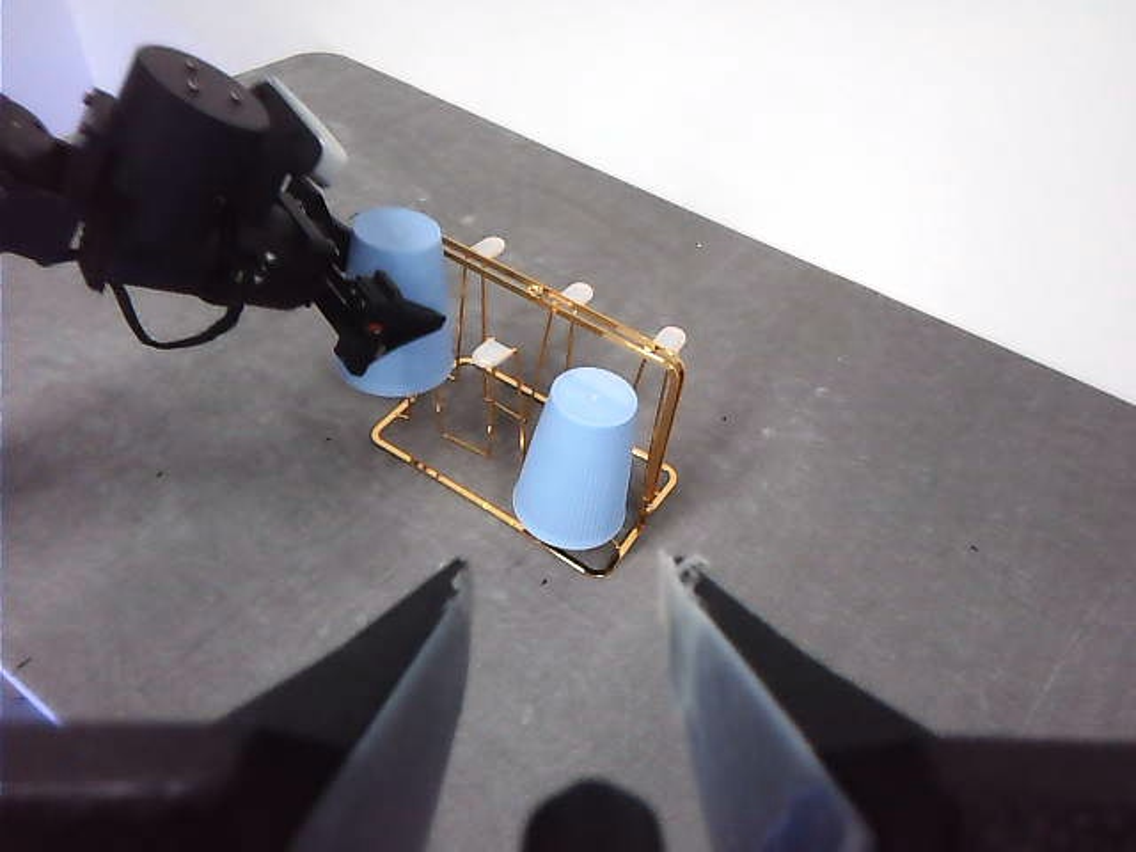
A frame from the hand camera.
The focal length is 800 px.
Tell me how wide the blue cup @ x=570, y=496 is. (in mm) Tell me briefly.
69 mm
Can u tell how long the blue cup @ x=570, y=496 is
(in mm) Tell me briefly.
Somewhere around 125 mm.
